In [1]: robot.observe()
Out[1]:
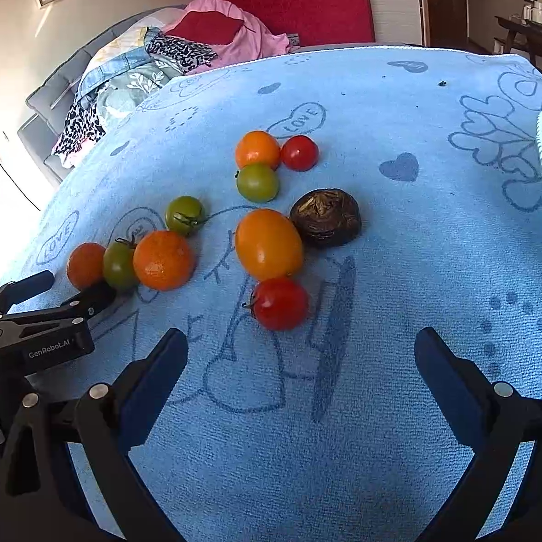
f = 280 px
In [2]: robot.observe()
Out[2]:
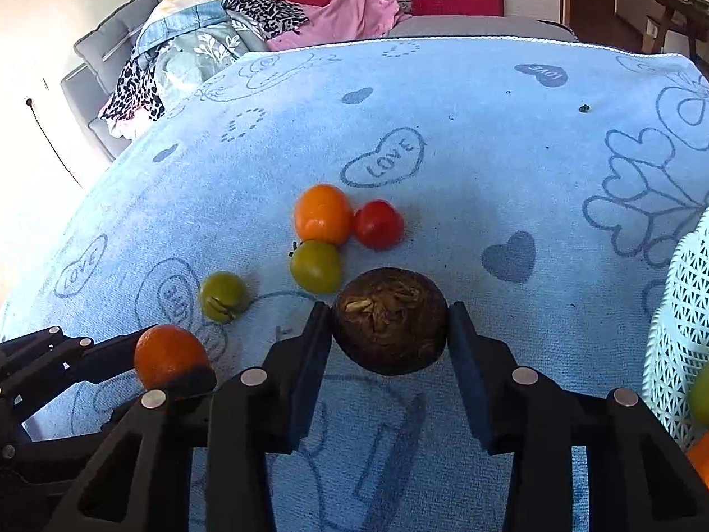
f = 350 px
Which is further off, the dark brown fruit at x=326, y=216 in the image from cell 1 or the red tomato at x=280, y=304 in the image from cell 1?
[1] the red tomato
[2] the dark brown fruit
2
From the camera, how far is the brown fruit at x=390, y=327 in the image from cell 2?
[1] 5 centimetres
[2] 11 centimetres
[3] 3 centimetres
2
